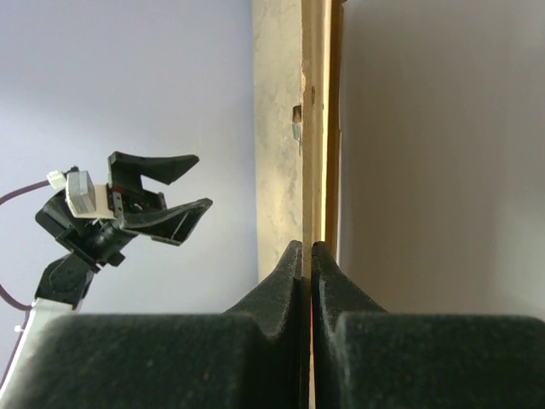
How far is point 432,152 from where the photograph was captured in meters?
0.257

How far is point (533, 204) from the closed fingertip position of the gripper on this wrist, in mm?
126

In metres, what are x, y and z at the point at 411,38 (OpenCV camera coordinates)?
(0.106, -0.126, 0.273)

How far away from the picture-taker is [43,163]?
2.628 ft

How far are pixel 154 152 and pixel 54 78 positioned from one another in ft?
0.752

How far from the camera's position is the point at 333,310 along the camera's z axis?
3.08 inches

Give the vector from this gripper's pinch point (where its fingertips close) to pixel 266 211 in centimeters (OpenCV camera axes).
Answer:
(-2.4, -0.3, 62.1)

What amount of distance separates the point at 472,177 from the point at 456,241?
0.147ft

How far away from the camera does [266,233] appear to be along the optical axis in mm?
783

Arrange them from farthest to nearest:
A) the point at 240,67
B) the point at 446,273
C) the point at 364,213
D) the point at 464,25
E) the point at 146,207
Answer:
the point at 240,67, the point at 146,207, the point at 364,213, the point at 446,273, the point at 464,25

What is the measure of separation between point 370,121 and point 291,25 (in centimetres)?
29.5

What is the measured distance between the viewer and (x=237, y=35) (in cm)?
84.7

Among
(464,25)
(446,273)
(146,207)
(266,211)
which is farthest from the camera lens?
(266,211)

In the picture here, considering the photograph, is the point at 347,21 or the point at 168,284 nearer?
the point at 347,21

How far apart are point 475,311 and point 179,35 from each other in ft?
2.648

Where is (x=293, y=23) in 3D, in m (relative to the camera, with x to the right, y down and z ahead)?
(0.032, -0.268, 0.549)

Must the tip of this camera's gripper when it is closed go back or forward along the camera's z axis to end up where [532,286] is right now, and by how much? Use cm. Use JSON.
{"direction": "forward", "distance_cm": 3.2}

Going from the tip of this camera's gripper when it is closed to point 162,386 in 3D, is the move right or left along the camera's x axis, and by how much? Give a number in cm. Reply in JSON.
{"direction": "left", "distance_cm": 2.4}

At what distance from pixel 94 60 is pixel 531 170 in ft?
2.738

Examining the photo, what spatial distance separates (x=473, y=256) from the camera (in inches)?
8.70

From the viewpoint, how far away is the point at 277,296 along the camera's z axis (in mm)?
88

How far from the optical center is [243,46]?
85.3cm

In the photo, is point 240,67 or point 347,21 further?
point 240,67

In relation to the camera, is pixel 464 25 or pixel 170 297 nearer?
pixel 464 25

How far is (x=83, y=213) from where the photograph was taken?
1.633 ft

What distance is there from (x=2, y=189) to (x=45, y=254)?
152 millimetres

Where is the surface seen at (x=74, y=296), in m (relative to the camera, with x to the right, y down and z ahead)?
(-0.284, 0.132, 0.560)
